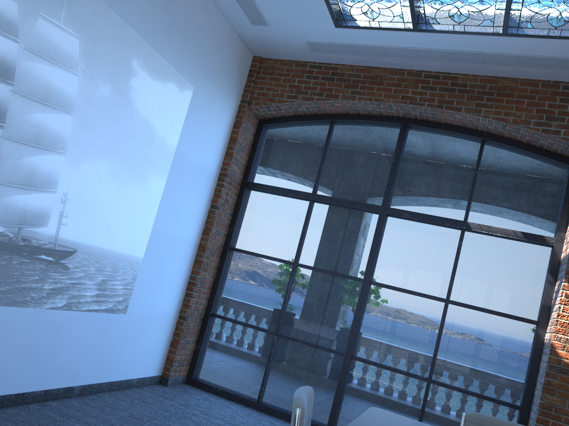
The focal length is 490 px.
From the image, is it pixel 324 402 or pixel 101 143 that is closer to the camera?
pixel 101 143

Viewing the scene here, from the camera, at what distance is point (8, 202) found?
3.33m

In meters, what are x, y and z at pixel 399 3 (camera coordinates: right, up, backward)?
(1.00, 1.99, -4.27)

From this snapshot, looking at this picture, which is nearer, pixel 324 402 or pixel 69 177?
pixel 69 177

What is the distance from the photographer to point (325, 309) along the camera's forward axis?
5547mm

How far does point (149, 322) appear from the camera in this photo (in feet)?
16.8

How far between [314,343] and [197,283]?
1494mm

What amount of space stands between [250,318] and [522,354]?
115 inches

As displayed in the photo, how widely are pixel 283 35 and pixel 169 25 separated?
4.46 feet

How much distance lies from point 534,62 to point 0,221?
465 cm

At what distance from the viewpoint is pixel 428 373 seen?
16.6ft

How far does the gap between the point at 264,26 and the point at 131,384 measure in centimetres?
398

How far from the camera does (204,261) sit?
569cm

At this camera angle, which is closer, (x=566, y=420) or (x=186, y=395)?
(x=566, y=420)

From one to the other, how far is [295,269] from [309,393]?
3316mm

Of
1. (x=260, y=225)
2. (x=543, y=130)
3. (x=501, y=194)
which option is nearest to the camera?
(x=543, y=130)

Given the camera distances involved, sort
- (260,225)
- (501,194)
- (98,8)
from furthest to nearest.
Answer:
1. (260,225)
2. (501,194)
3. (98,8)

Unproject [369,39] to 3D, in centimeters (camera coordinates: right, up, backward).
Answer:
(85, 194, -492)

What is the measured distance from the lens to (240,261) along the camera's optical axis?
6.01 meters

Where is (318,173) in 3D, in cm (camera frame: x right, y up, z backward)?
(41, 70, -586)

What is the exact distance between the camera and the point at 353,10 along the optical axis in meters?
4.55

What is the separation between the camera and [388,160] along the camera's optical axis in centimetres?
566

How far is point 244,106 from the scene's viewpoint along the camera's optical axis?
5.86 m
